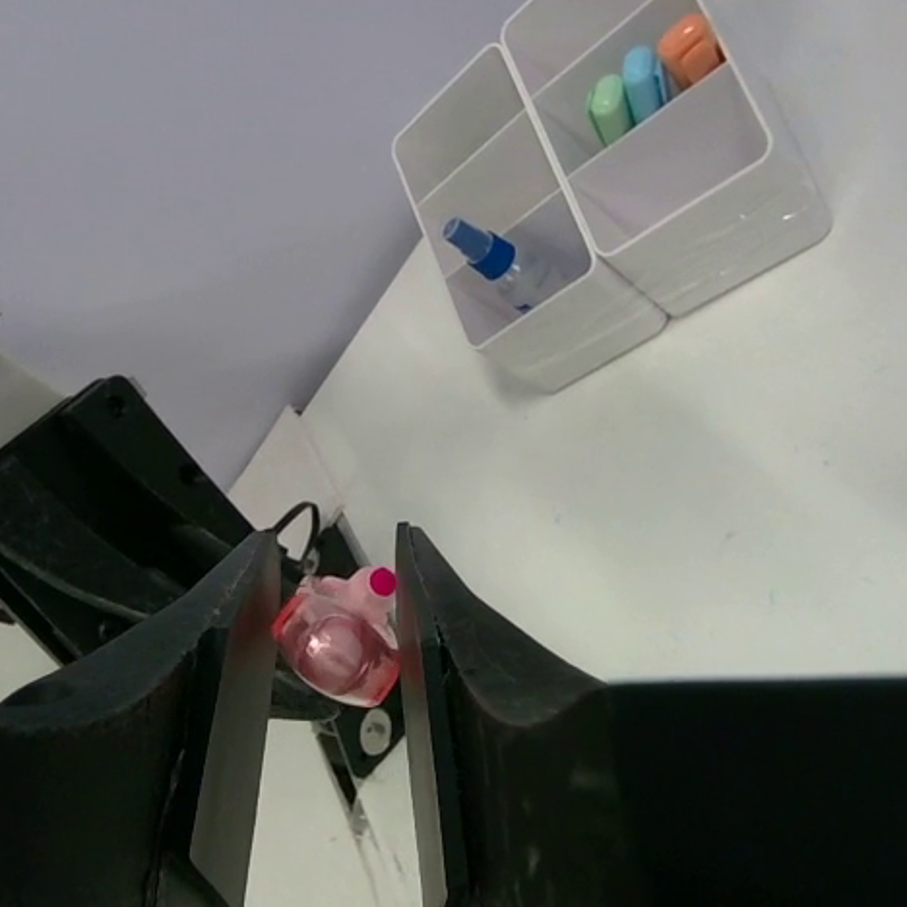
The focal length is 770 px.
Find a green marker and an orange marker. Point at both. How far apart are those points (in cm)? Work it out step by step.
Green marker: pixel (607, 101), depth ≈ 37.2 cm
Orange marker: pixel (690, 53), depth ≈ 34.7 cm
Offset in the image plane ≈ 3.3 cm
Depth offset = 37.2 - 34.7 = 2.5 cm
Distance = √(offset in the image plane² + depth offset²) = √(3.3² + 2.5²) = 4.1 cm
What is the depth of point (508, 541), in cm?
47.3
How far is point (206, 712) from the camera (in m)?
0.083
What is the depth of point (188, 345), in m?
0.710
